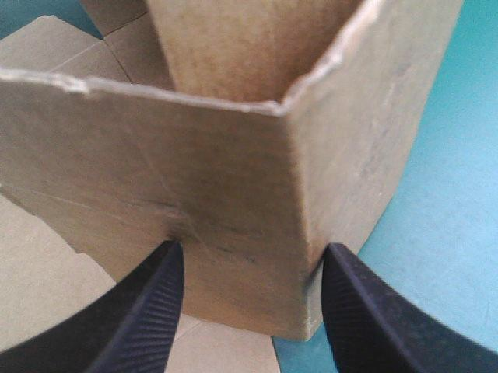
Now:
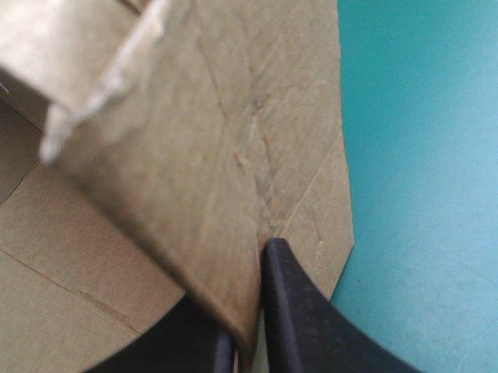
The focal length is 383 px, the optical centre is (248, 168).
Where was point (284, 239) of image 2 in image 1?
moved
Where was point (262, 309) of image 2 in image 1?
on the gripper
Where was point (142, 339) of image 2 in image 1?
on the gripper
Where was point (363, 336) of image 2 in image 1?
on the gripper
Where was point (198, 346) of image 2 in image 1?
on the gripper
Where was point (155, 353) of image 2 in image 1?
on the gripper
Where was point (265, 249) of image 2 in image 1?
on the gripper
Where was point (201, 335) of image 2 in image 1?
on the gripper
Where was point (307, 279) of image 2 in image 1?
on the gripper
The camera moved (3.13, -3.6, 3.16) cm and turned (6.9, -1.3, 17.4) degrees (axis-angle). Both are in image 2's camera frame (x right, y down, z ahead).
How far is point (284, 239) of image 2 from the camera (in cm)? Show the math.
Match in image 1: it moved, so can't triangulate
Depth: about 11.4 cm
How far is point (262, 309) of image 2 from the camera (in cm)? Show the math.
Match in image 1: it moves with the camera, so can't triangulate
Depth: about 9.9 cm
